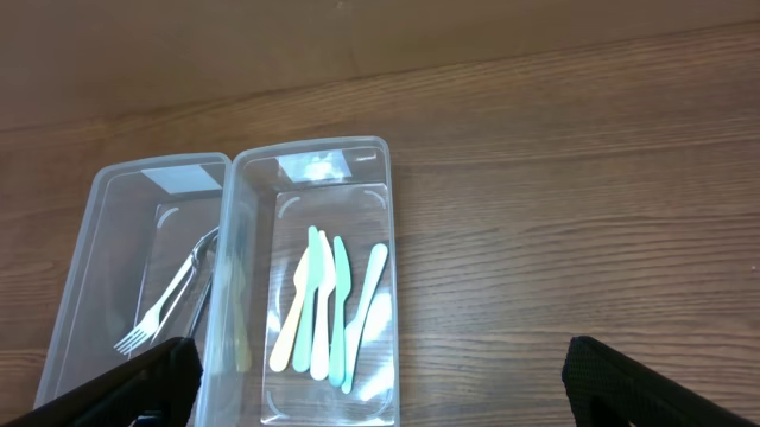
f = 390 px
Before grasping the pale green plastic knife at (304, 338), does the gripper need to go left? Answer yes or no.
yes
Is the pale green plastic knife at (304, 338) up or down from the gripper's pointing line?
down
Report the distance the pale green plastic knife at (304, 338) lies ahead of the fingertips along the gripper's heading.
around 27.8 centimeters
